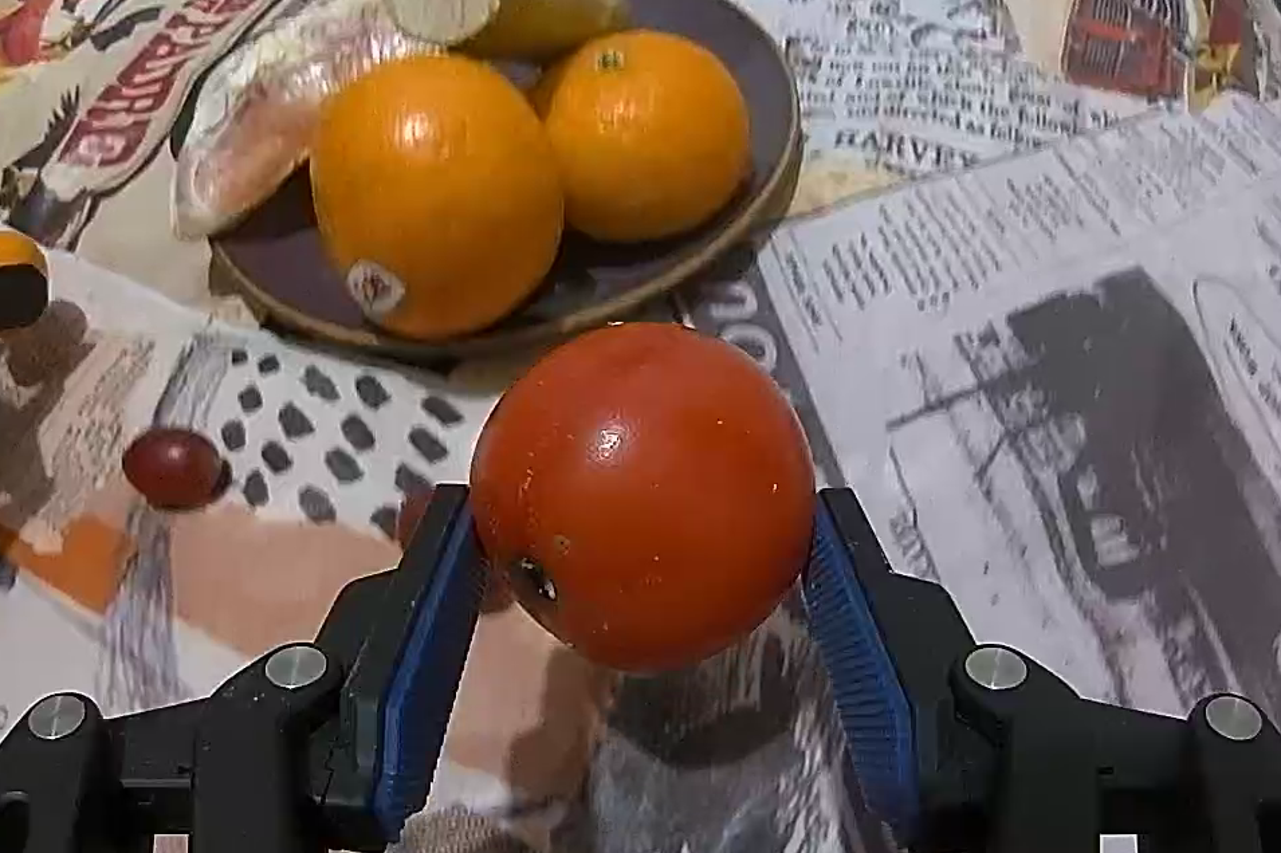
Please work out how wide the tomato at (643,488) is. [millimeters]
43 millimeters
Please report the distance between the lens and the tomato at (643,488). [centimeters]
9.5 centimeters
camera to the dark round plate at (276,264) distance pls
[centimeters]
21.9 centimeters
